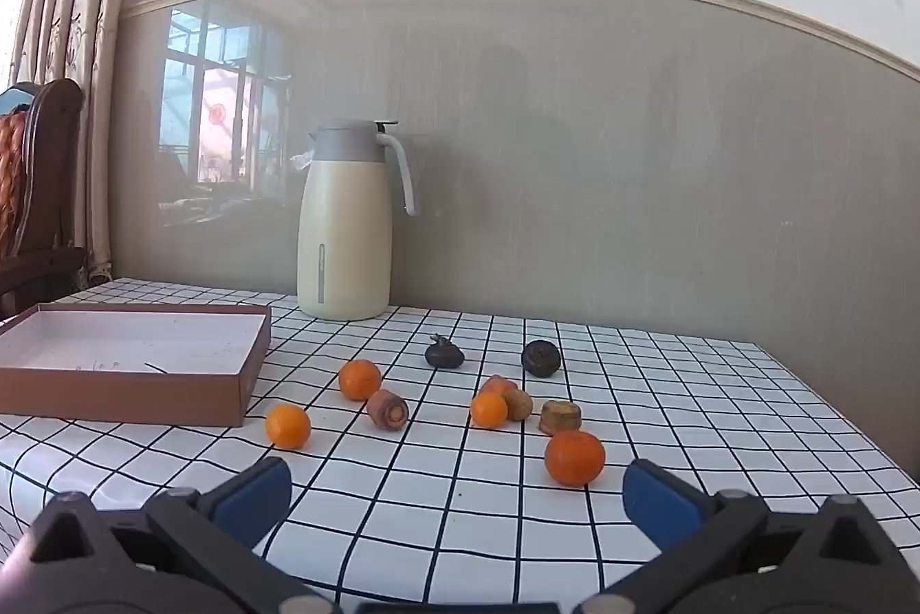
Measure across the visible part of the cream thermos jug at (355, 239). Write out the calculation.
Actual size ≈ 27.0 cm
Edges: (348, 319), (366, 121)
Apparent size = √((366 − 348)² + (319 − 121)²) = 199 px
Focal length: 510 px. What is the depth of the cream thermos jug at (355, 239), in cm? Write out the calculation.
Distance = focal length × actual size ÷ apparent size = 510 × 27.0 ÷ 199 = 69.2 cm
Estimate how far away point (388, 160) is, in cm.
71.9
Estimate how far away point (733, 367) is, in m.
0.625
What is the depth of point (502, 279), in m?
0.786
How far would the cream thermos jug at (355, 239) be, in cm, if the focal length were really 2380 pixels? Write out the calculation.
Distance = focal length × actual size ÷ apparent size = 2380 × 27.0 ÷ 199 = 322.9 cm
